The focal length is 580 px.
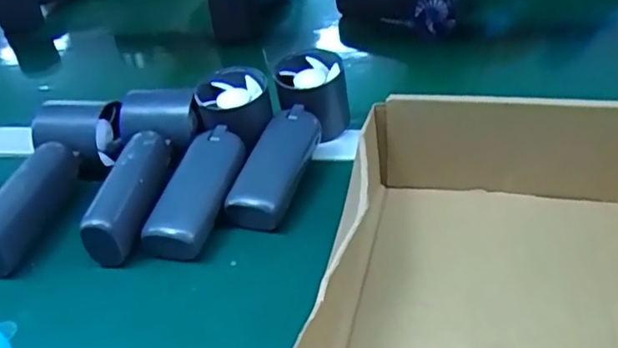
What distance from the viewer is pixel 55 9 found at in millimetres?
829

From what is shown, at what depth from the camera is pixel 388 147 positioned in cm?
38.3

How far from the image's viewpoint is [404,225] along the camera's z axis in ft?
1.237

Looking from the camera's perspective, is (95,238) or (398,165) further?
(398,165)

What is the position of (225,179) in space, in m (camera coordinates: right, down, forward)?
(-0.056, 0.004, 0.394)

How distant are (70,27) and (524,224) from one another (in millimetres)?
704

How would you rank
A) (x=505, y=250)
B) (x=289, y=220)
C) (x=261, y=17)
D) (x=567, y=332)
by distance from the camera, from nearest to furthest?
1. (x=567, y=332)
2. (x=505, y=250)
3. (x=289, y=220)
4. (x=261, y=17)

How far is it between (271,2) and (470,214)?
1.565 feet

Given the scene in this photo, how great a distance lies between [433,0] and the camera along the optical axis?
0.596m

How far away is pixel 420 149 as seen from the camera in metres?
0.383

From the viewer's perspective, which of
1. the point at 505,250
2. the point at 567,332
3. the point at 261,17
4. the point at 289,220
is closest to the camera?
the point at 567,332

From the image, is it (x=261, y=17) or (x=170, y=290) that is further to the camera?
(x=261, y=17)

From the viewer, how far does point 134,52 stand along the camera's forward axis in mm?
883

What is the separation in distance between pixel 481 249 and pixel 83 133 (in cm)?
29.6

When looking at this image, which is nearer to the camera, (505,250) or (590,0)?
(505,250)

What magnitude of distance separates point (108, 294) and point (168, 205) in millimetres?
64

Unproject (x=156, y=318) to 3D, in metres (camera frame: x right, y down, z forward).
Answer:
(-0.086, 0.081, 0.330)

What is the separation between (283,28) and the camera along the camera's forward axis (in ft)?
2.644

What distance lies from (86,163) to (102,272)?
0.104 metres

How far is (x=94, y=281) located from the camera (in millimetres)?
362

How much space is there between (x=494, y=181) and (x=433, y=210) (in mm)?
45

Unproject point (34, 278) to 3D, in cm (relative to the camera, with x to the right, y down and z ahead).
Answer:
(-17.1, 6.5, 36.7)

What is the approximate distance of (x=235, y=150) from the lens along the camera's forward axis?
0.406 m
